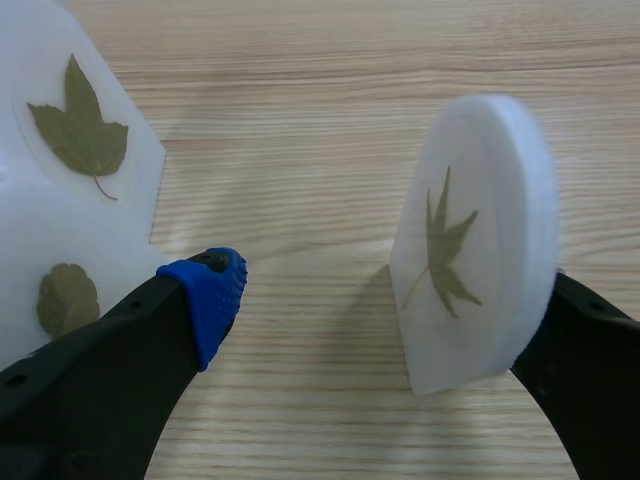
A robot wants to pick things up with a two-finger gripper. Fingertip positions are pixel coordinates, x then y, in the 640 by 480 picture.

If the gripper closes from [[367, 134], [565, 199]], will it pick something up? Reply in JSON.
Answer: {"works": true}

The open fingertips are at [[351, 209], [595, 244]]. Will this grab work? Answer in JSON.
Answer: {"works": true}

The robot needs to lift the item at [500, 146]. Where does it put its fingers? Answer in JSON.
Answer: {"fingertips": [[393, 115], [559, 418]]}

